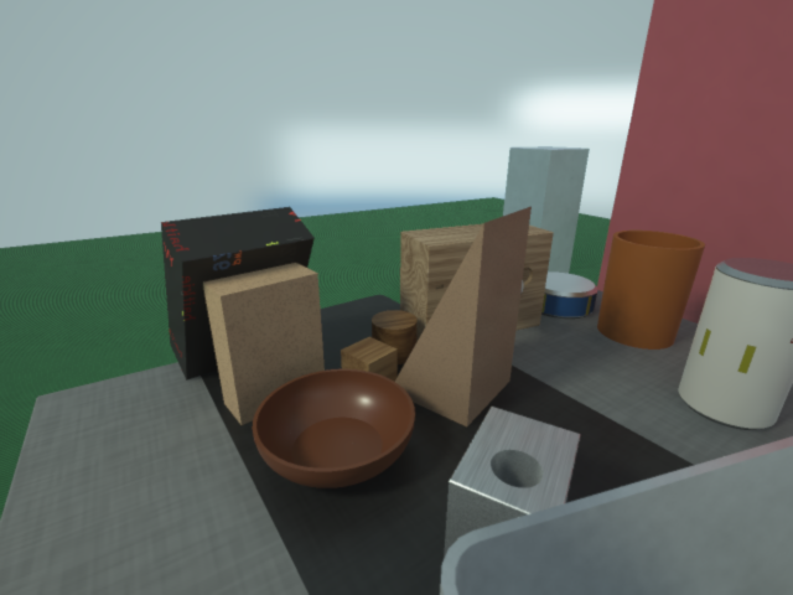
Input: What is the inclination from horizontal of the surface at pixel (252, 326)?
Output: 90°
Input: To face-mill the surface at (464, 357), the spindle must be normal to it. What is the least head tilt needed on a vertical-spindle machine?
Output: 90°
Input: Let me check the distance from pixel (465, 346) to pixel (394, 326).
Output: 0.11 m
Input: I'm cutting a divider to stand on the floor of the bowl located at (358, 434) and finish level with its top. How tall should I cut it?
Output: 0.03 m
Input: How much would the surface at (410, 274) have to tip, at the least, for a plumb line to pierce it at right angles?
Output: 90°
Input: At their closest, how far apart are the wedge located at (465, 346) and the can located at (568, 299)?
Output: 0.16 m
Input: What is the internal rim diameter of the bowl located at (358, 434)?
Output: 0.11 m
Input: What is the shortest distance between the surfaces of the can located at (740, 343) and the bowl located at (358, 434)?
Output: 0.23 m
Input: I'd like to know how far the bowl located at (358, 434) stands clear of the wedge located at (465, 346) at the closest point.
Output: 0.02 m
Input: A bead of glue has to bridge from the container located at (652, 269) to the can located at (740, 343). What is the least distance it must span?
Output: 0.06 m
